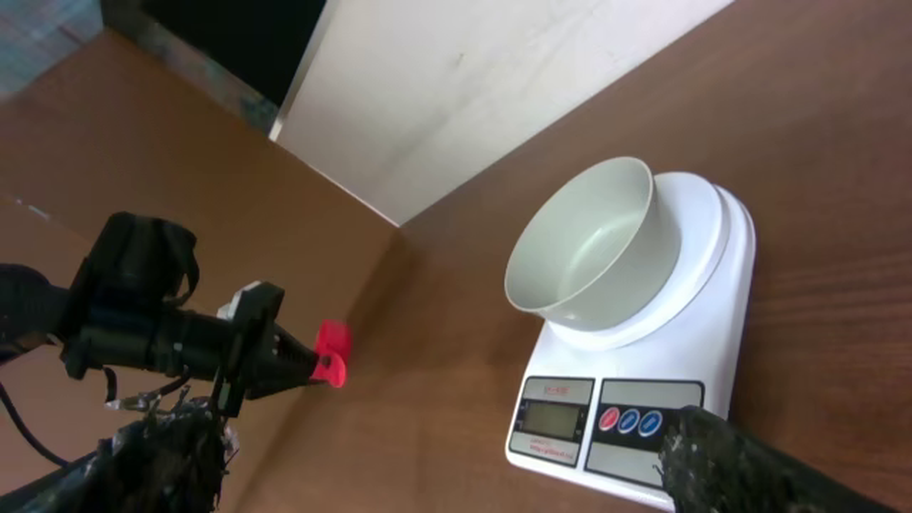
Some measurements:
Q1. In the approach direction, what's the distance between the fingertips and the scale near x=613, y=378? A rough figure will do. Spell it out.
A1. fifteen centimetres

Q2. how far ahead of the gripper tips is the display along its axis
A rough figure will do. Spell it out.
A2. sixteen centimetres

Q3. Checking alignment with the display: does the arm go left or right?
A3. right

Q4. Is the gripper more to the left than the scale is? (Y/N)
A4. Y

